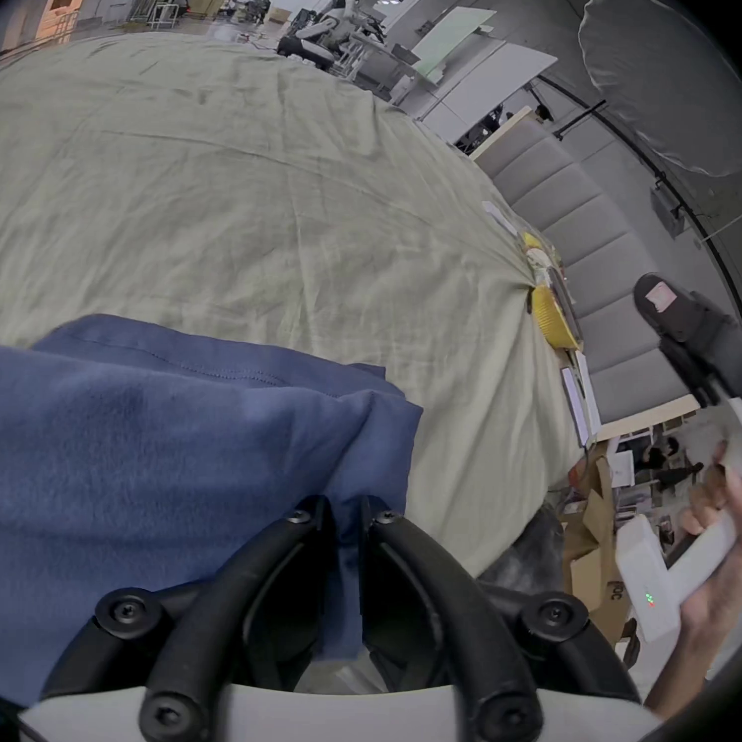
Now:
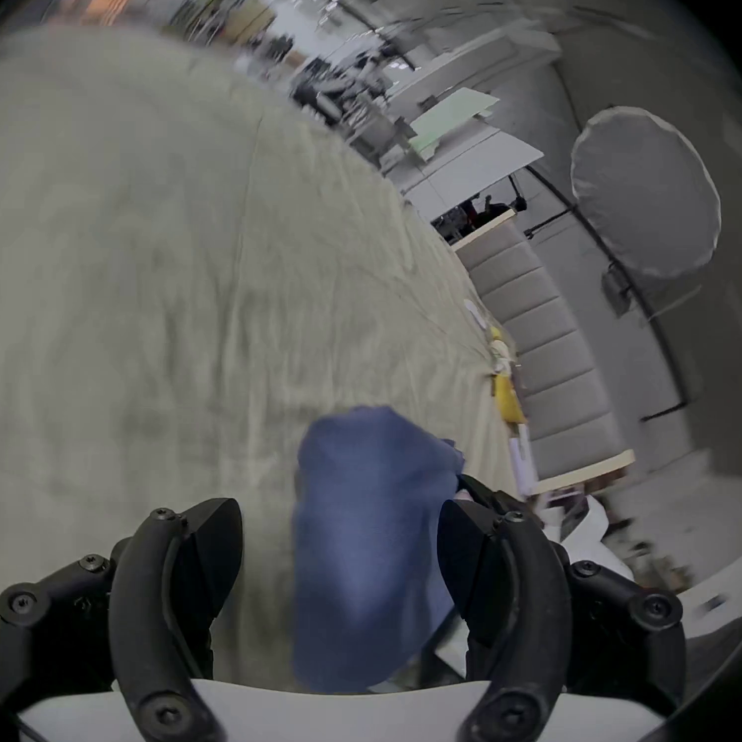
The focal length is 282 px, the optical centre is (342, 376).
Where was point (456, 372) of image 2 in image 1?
[444, 271]
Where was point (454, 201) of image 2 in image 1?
[473, 119]
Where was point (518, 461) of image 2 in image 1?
[575, 399]
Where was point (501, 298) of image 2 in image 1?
[534, 202]
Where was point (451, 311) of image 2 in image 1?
[448, 204]
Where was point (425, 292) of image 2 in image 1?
[392, 177]
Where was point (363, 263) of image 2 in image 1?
[243, 145]
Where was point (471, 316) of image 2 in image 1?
[493, 220]
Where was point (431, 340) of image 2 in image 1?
[384, 224]
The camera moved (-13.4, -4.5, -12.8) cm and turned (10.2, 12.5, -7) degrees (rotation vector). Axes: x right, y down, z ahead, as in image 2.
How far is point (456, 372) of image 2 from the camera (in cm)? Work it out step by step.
In image 1: (444, 271)
Lens distortion: too large to triangulate
Depth ~ 44.8 cm
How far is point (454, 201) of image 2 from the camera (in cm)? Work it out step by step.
In image 1: (473, 119)
Lens distortion: too large to triangulate
Depth ~ 239.2 cm
